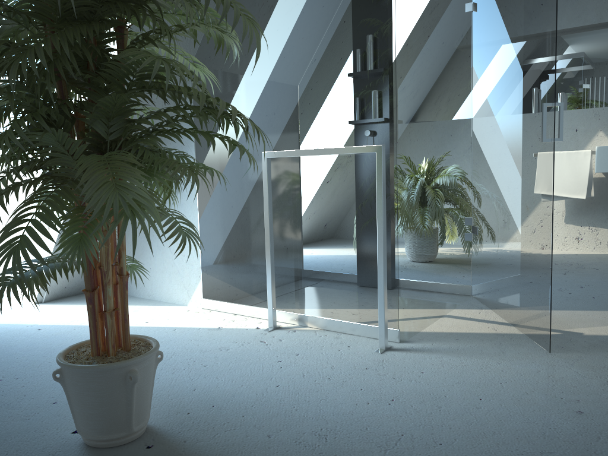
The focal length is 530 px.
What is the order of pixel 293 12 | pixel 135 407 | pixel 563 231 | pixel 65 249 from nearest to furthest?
pixel 65 249 < pixel 135 407 < pixel 293 12 < pixel 563 231

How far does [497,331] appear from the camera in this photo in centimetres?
244

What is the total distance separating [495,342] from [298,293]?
933mm

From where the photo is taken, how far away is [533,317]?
7.48ft

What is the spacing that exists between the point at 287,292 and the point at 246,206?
0.50m

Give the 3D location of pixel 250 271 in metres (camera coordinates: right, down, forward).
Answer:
(-0.28, 0.23, 2.78)

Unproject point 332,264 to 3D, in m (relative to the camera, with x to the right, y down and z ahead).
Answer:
(0.13, 0.17, 2.48)

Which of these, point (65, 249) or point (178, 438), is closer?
point (65, 249)

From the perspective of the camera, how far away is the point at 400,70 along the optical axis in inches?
128

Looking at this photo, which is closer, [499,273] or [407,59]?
[499,273]

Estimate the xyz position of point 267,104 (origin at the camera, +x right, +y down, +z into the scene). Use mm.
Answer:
(-181, -609, 2604)

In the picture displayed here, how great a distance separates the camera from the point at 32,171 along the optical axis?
145 cm

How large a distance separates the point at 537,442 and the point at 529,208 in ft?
3.70

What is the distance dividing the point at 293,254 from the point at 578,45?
3.55m

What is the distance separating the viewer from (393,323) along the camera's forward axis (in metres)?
2.33

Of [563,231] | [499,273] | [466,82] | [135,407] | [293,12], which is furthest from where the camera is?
[563,231]

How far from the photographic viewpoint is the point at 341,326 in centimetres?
248

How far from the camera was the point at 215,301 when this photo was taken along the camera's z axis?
9.68 feet

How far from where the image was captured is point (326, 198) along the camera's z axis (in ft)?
8.08

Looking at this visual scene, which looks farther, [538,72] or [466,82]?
[466,82]

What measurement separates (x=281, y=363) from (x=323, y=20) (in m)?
1.51

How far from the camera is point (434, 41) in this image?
3107 mm

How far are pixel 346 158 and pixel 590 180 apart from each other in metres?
2.94
